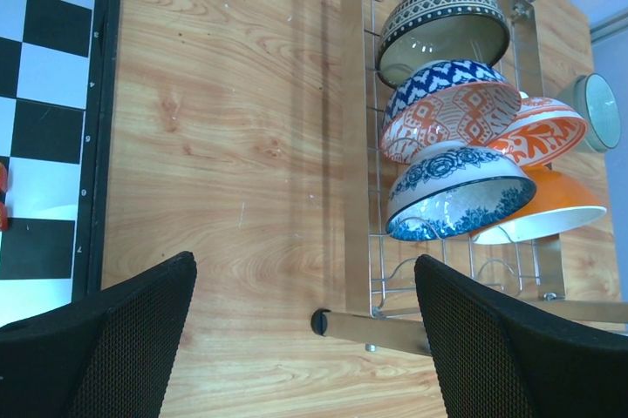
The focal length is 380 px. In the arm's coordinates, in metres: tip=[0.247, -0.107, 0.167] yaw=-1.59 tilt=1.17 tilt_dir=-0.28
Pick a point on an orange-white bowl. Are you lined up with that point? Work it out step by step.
Orange-white bowl: at (563, 208)
Spot straight below the gripper: (195, 276)
Gap right in the picture ≈ 0.265 m
Gap up in the picture ≈ 0.062 m
Picture right, in the arm's axes = (cos(yaw), sin(yaw)) = (cos(-1.59), sin(-1.59)) = (-0.019, -1.000)
Picture up, in the arm's axes = (-sin(yaw), cos(yaw)) = (1.000, -0.019)
Move = gap right × picture right + gap up × picture up = 0.265 × (-0.019, -1.000) + 0.062 × (1.000, -0.019) = (0.057, -0.266) m
New position = tip + move = (0.247, -0.107) + (0.057, -0.266) = (0.304, -0.373) m
Distance to move = √(0.057² + (-0.266)²) = 0.272 m
Lined up (within 0.02 m)? 0.272 ≥ 0.02, so no
